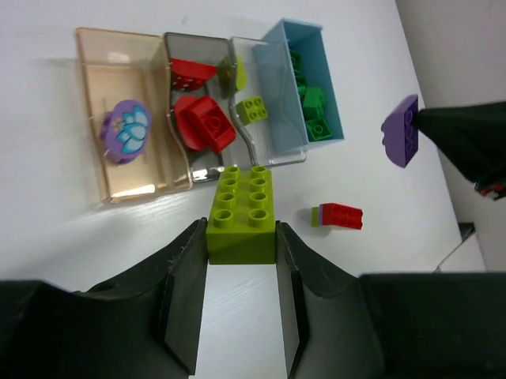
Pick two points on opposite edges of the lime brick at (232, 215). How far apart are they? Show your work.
Real size ~ 3.0 cm
Opposite edges: (210, 215), (274, 215)
Size in the image = 274 - 210 = 64 px
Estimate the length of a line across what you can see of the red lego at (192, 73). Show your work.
Real size ~ 3.3 cm
Opposite edges: (190, 89), (194, 62)
Size in the image = sqrt((194 - 190)**2 + (89 - 62)**2) = 27 px
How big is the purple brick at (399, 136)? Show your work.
Real size ~ 6.1 cm
Opposite edges: (399, 103), (399, 166)
Size in the image = 166 - 103 = 63 px
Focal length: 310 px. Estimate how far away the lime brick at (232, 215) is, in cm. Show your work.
Depth = focal length * real size / size in the image = 310 * 3.0 / 64 = 14.5 cm
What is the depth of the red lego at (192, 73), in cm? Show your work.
Depth = focal length * real size / size in the image = 310 * 3.3 / 27 = 37.9 cm
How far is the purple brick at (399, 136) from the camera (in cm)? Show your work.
Depth = focal length * real size / size in the image = 310 * 6.1 / 63 = 30.0 cm
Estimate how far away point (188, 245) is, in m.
0.110
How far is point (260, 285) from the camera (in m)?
0.419
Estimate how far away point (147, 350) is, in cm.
6.5
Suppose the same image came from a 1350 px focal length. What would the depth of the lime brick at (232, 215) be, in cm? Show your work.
Depth = focal length * real size / size in the image = 1350 * 3.0 / 64 = 63.3 cm
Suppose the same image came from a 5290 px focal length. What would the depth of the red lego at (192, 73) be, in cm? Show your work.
Depth = focal length * real size / size in the image = 5290 * 3.3 / 27 = 646.6 cm
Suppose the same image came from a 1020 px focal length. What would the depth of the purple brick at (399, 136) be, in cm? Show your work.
Depth = focal length * real size / size in the image = 1020 * 6.1 / 63 = 98.8 cm
